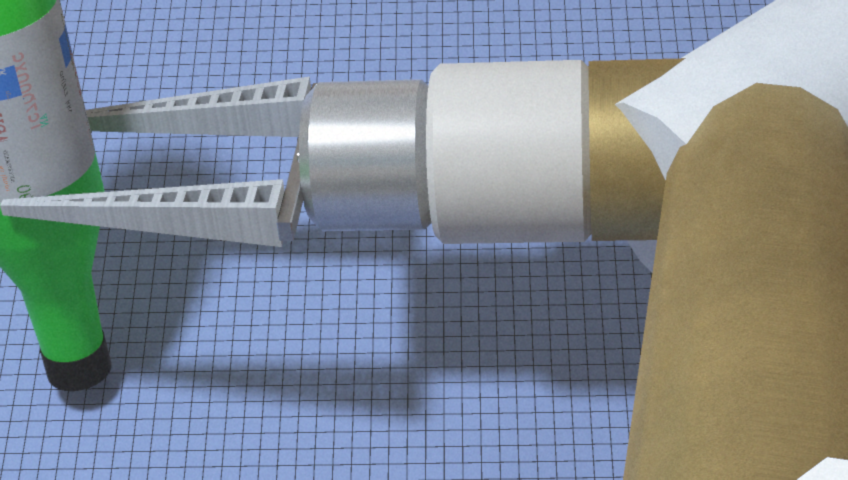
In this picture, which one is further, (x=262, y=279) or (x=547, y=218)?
(x=262, y=279)

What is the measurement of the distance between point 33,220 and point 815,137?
1.040ft

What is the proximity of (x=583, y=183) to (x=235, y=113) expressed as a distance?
163 millimetres

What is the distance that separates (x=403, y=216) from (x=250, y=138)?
0.717 ft

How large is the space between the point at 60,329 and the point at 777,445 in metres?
0.430

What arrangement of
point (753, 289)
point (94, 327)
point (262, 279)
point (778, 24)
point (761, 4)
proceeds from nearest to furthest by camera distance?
point (753, 289) → point (778, 24) → point (94, 327) → point (262, 279) → point (761, 4)

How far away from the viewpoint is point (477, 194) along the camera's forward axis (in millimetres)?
640

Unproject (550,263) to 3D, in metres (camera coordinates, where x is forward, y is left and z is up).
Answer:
(0.802, -0.062, -0.012)

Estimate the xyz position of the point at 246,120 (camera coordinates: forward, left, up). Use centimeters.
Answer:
(70.8, 7.7, 5.2)

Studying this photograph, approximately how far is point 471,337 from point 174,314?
145mm

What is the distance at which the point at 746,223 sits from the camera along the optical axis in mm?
495

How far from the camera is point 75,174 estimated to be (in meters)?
0.678

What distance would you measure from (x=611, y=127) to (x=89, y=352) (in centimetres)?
26.7

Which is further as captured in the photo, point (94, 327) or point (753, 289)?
point (94, 327)

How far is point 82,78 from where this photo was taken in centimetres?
88.5

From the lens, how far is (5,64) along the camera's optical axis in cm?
63.4

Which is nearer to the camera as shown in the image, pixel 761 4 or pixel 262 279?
pixel 262 279

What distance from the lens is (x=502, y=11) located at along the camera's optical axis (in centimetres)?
90.1

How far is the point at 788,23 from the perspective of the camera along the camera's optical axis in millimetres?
639

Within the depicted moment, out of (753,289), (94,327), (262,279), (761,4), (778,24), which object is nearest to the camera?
(753,289)

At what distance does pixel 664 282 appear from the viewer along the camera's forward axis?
0.496m

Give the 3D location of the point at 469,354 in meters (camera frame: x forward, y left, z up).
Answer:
(0.774, -0.022, -0.054)

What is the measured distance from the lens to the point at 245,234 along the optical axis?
0.647m
